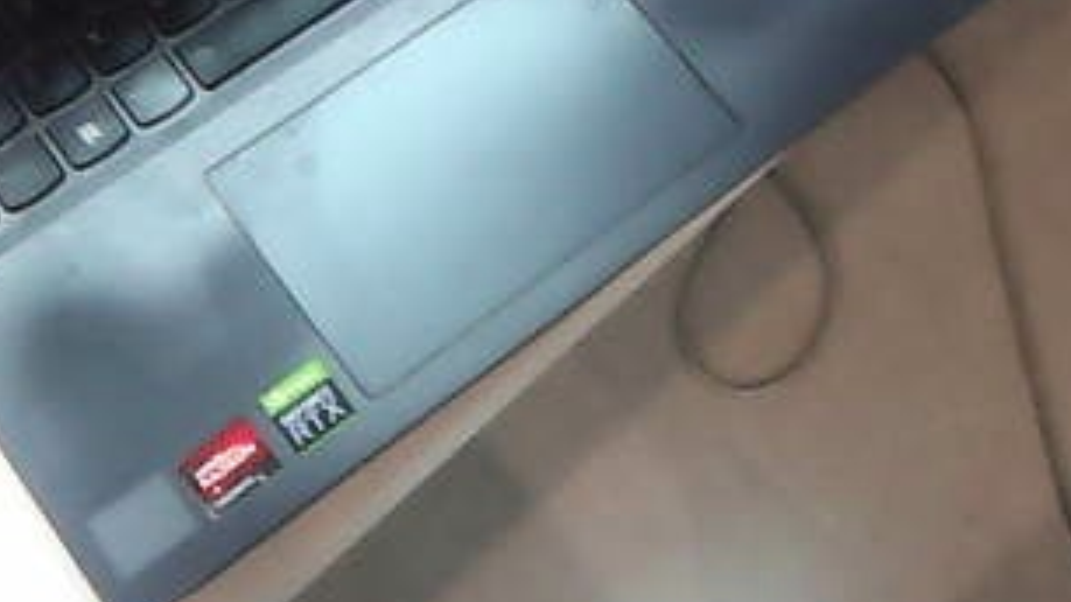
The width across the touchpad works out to 2.9 inches.
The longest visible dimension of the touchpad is 4.7 inches.
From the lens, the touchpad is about 16.4 inches away.
